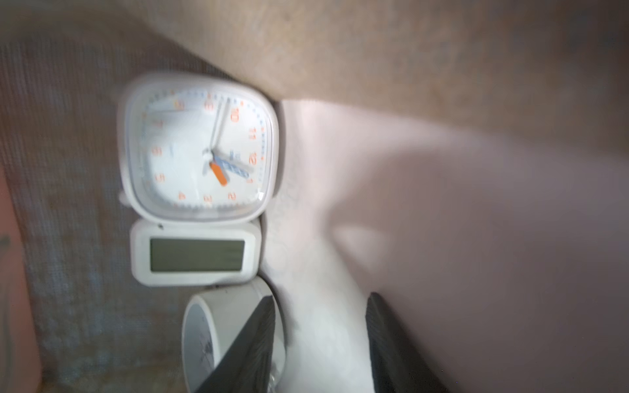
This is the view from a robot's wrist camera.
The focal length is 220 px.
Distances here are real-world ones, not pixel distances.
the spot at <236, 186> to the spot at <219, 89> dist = 5.9 cm
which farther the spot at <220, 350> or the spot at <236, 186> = The spot at <236, 186>
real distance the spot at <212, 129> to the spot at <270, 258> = 9.5 cm
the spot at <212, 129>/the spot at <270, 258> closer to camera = The spot at <212, 129>
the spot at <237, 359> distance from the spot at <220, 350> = 8.0 cm
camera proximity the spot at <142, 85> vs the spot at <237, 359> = The spot at <237, 359>
